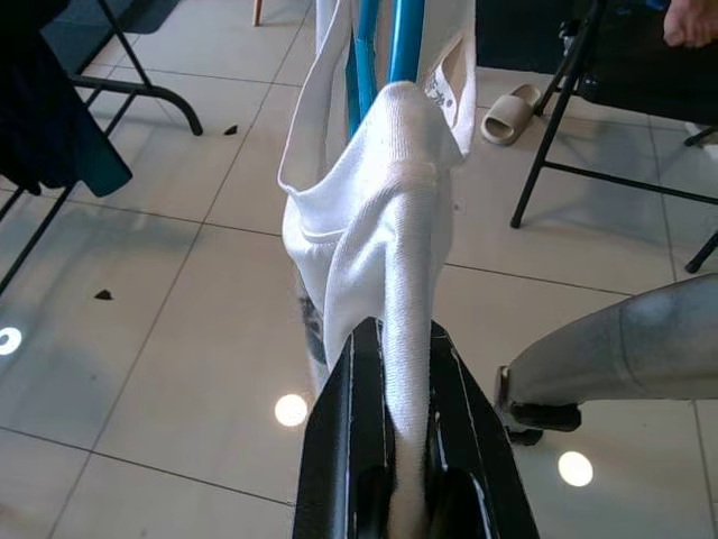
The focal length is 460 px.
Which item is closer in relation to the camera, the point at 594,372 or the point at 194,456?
the point at 594,372

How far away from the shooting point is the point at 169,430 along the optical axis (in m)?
0.855

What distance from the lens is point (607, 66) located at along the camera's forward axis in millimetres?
828

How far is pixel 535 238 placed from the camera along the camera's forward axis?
107.0 cm

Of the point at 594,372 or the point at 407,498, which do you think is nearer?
the point at 407,498

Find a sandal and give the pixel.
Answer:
(511,112)

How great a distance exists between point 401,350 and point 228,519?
0.866 metres

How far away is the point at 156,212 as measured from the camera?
111.4 centimetres

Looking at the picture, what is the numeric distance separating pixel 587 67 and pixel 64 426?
1181 millimetres

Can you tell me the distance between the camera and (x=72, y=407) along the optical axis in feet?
2.858

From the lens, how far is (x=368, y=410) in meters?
0.067

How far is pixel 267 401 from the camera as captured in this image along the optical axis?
2.894 feet

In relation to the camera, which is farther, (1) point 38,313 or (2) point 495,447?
(1) point 38,313

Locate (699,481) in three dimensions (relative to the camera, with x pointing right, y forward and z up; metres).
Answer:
(0.591, 0.798, -0.381)

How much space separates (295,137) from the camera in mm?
176

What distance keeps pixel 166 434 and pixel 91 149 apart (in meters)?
0.590

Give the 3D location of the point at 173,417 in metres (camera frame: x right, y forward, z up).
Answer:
(-0.364, 0.867, -0.291)

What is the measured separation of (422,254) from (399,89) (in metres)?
0.038
